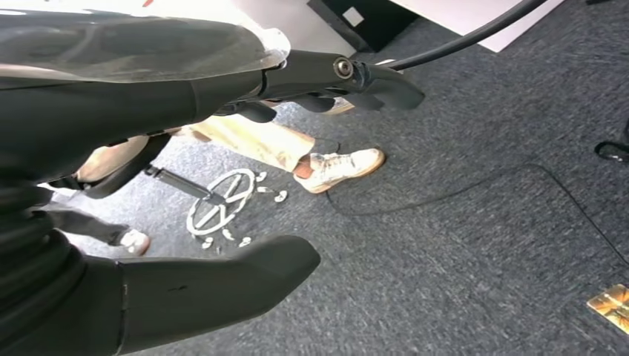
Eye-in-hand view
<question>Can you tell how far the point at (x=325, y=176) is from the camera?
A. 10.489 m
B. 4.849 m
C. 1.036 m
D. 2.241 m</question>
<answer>C.</answer>
